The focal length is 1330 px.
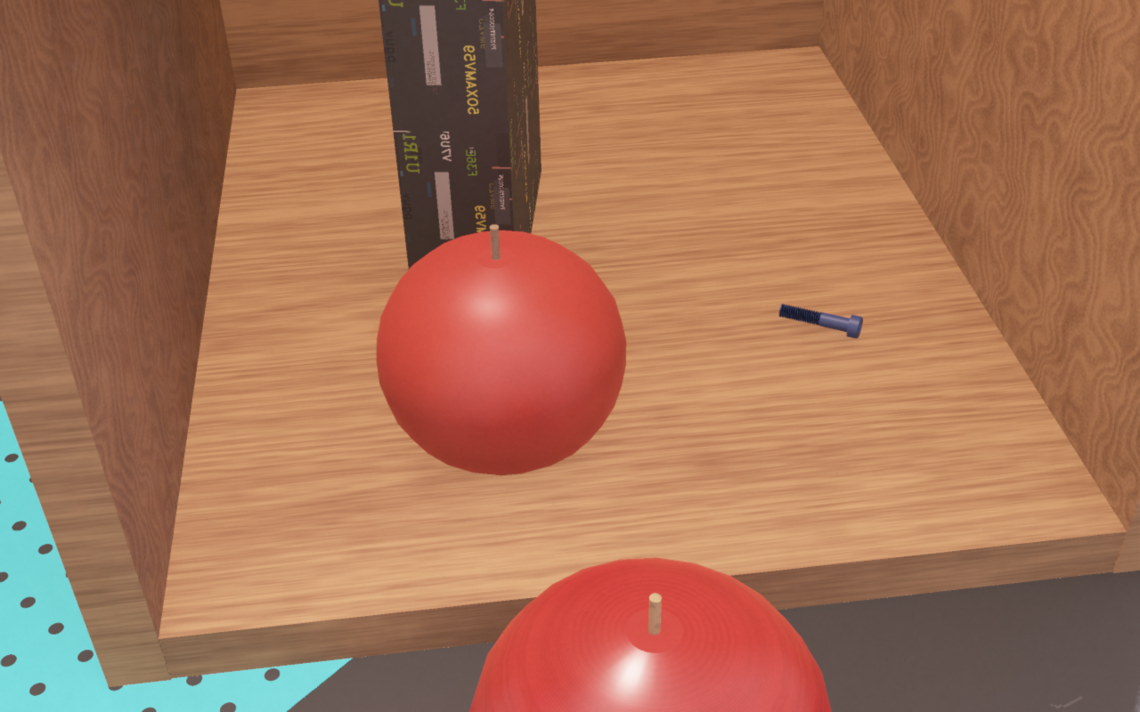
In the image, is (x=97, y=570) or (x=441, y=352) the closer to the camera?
(x=97, y=570)

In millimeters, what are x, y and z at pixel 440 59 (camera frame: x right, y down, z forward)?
(-39, -91, 405)

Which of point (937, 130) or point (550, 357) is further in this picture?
point (937, 130)

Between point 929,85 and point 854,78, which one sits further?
point 854,78

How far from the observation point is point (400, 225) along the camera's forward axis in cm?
51.0

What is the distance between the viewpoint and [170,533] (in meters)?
0.380

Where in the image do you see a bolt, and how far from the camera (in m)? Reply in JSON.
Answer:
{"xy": [824, 319], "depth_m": 0.450}

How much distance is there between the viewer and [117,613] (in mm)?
345

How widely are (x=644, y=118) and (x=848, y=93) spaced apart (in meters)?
0.094

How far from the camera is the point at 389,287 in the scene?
0.478 meters

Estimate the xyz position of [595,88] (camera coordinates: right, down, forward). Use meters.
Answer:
(0.011, -0.120, 0.596)

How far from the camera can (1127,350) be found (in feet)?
1.209

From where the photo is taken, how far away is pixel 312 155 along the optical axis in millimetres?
553

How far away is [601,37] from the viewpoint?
60.8 centimetres

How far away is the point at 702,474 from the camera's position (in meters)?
0.399

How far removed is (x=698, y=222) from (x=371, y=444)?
0.166 meters

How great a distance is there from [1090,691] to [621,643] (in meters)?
0.155

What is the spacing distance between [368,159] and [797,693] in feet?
1.107
